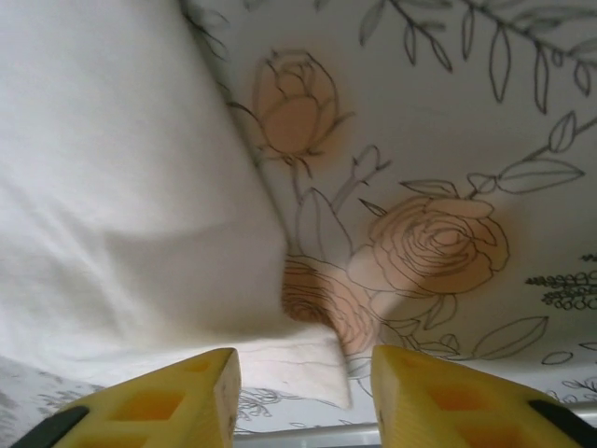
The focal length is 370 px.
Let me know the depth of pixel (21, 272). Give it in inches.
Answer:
Pixel (21, 272) sits about 4.2 in away.
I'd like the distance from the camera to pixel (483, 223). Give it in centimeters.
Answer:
Depth: 6.7 cm.
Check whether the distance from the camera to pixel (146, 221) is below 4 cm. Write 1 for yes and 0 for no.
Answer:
0
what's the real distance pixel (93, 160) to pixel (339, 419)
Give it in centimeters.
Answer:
About 11.5 cm.
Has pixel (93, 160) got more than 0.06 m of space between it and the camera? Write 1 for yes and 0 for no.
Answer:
1
